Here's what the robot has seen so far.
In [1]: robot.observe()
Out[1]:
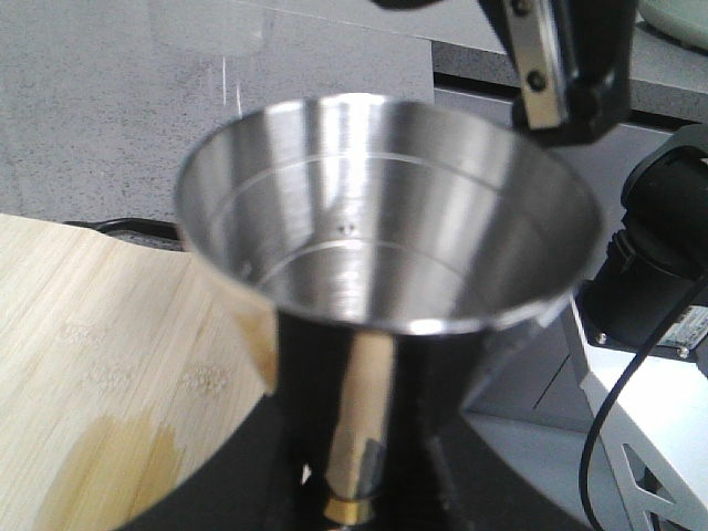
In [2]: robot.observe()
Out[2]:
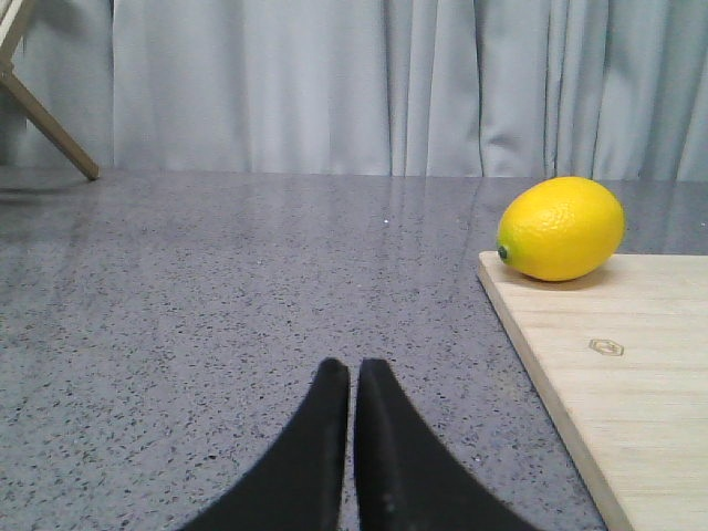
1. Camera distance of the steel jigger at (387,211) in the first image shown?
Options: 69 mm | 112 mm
112 mm
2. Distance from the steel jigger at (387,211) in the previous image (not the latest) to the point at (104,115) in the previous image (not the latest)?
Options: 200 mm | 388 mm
388 mm
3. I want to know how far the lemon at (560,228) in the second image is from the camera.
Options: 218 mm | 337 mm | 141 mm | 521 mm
337 mm
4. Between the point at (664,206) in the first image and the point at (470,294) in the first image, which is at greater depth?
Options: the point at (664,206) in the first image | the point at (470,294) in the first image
the point at (664,206) in the first image
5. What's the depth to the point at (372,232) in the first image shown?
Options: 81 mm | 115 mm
115 mm
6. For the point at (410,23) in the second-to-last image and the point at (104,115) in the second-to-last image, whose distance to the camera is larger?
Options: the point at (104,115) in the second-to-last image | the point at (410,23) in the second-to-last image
the point at (410,23) in the second-to-last image
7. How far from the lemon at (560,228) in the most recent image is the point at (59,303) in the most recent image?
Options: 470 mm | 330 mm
330 mm
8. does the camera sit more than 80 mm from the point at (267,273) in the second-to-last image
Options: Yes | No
Yes
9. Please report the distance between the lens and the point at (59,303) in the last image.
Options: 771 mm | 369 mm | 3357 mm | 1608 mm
369 mm
